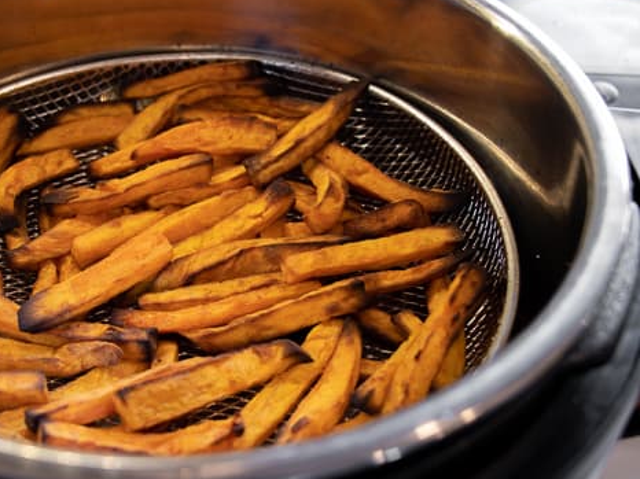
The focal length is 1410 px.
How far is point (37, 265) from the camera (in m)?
0.445
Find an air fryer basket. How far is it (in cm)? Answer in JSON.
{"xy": [99, 80], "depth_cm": 50.4}
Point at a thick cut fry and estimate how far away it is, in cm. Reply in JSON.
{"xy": [213, 310], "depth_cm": 41.1}
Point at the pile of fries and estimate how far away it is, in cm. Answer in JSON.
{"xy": [176, 273], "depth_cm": 42.7}
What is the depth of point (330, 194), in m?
0.445
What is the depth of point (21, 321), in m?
0.407
